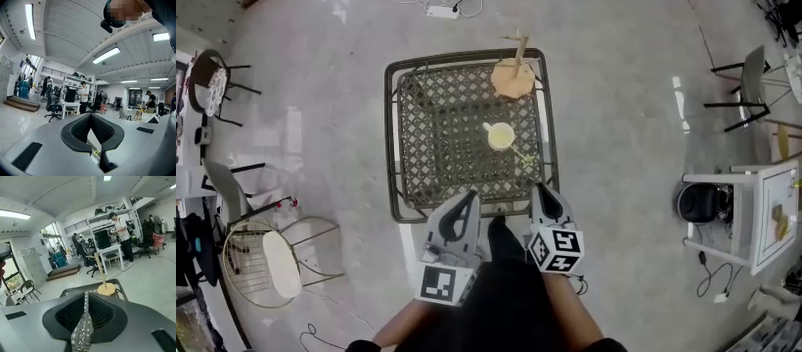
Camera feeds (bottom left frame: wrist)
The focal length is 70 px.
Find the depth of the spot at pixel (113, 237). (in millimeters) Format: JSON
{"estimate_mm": 2052}
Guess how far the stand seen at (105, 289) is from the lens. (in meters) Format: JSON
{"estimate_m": 0.529}
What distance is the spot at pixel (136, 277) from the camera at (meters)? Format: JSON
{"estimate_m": 1.357}
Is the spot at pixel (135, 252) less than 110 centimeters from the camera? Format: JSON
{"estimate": false}
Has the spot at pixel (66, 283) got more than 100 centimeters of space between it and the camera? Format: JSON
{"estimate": true}
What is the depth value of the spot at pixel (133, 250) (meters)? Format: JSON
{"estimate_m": 2.314}
